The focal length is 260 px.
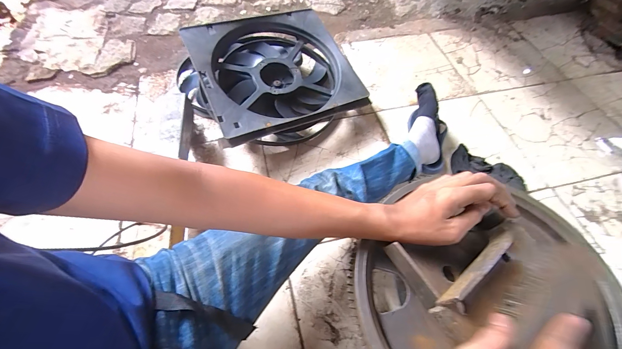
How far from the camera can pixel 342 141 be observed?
2.883 ft

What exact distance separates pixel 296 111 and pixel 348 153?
0.23 metres

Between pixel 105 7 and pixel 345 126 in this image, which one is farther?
pixel 105 7

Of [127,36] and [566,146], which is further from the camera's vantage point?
[127,36]

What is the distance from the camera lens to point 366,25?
48.89 inches

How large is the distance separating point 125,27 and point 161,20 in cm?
14.9

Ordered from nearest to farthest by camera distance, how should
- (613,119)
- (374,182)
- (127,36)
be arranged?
1. (374,182)
2. (613,119)
3. (127,36)

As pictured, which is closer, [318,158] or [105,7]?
[318,158]

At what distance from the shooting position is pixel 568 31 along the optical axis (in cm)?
112.3

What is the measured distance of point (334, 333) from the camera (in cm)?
59.2

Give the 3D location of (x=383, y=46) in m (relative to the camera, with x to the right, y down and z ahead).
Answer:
(0.316, -0.555, 1.148)

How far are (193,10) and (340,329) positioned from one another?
1.42 meters

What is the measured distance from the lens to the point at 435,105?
78.7 centimetres

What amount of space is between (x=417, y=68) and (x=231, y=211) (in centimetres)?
103.2

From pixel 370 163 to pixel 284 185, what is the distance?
378 mm

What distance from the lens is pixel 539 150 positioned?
0.85 m

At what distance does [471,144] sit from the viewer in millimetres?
850

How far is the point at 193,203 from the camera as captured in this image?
27.3 centimetres

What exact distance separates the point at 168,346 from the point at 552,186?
102.3 centimetres

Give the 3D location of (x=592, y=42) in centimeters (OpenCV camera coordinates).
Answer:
(117.3, -55.1, 110.1)

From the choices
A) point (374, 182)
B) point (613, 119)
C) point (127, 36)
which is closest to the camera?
point (374, 182)

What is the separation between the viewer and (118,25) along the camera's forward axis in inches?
45.05

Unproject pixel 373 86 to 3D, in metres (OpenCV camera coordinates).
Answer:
(0.239, -0.339, 1.017)
